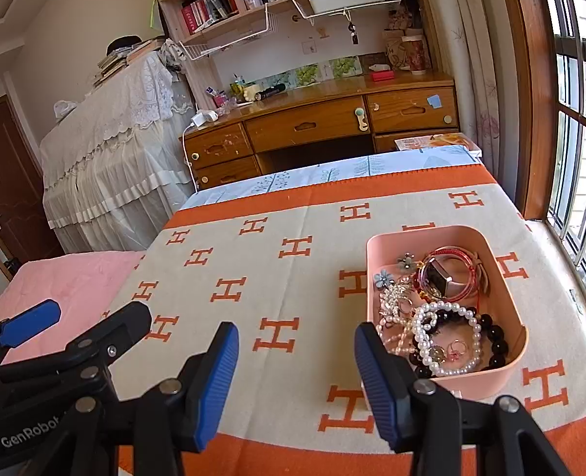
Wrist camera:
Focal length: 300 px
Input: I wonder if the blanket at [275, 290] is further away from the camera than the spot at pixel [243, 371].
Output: Yes
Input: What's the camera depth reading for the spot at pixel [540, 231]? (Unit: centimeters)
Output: 71.7 centimetres
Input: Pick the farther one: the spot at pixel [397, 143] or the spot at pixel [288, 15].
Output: The spot at pixel [288, 15]
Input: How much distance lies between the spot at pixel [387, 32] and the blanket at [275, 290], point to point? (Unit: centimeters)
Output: 138.1 centimetres
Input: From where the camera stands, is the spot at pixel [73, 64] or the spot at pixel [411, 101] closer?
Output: The spot at pixel [411, 101]
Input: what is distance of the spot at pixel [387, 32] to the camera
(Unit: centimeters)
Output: 112.9 centimetres
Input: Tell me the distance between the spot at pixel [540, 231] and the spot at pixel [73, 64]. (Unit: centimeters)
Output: 282.9 centimetres
